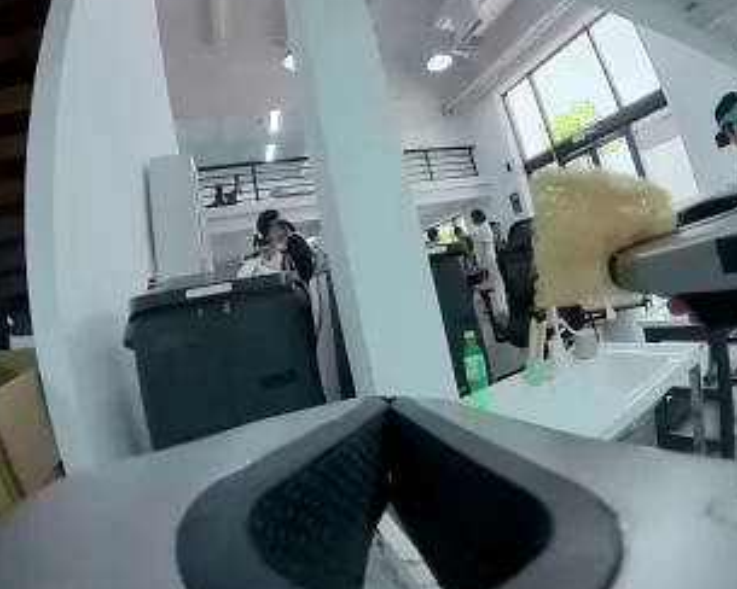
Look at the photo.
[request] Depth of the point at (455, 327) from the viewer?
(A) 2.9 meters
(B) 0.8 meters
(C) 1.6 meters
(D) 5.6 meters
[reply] C
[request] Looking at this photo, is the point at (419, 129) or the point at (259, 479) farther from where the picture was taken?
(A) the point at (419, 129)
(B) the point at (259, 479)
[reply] A
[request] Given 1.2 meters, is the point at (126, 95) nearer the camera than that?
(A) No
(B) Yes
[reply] A
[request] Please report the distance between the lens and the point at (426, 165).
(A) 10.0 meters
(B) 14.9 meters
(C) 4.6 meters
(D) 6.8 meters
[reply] D
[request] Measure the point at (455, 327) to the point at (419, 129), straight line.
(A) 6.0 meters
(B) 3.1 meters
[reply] A
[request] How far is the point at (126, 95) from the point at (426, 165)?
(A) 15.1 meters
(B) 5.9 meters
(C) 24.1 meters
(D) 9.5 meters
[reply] B
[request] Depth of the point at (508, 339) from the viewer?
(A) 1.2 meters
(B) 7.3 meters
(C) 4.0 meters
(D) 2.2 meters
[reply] D
